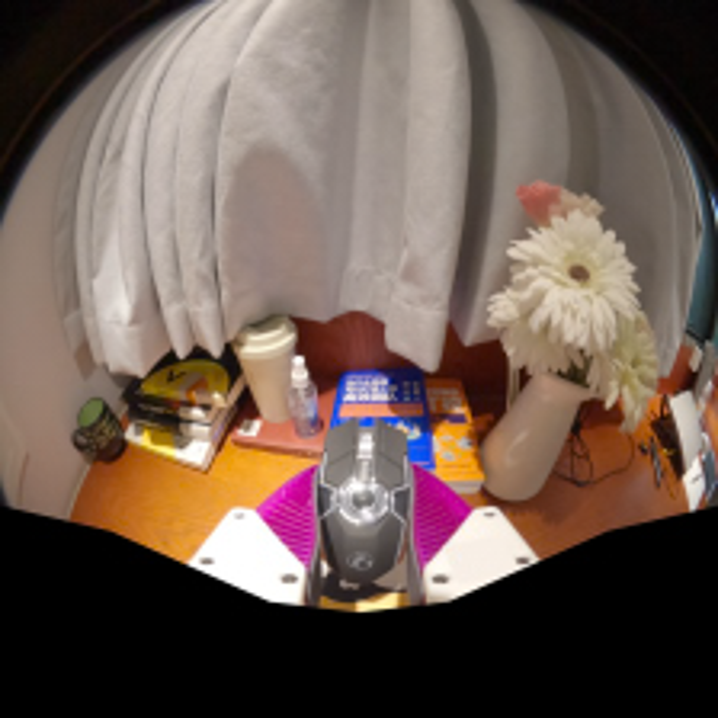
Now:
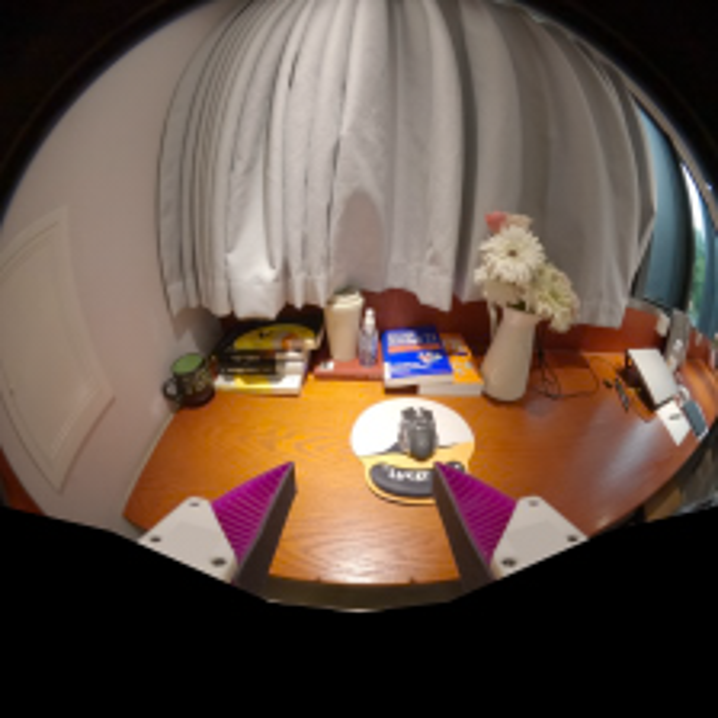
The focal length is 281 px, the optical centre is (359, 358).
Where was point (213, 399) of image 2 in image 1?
[123, 454]
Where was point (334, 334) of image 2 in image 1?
[255, 387]
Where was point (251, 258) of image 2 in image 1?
[112, 284]
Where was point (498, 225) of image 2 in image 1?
[545, 210]
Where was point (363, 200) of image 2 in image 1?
[274, 163]
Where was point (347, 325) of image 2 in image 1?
[269, 376]
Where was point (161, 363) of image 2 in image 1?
[68, 410]
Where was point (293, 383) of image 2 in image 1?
[199, 453]
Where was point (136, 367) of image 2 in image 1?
[40, 418]
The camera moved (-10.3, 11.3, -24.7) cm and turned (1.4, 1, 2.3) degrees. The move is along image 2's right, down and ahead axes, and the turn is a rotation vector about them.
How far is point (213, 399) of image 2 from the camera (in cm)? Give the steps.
Same point in image 1: (123, 454)
Lens distortion: too large to triangulate
Depth by eye ≈ 59.2 cm
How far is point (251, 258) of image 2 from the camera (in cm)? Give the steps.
Same point in image 1: (112, 284)
Lens distortion: too large to triangulate
Depth by eye ≈ 46.3 cm
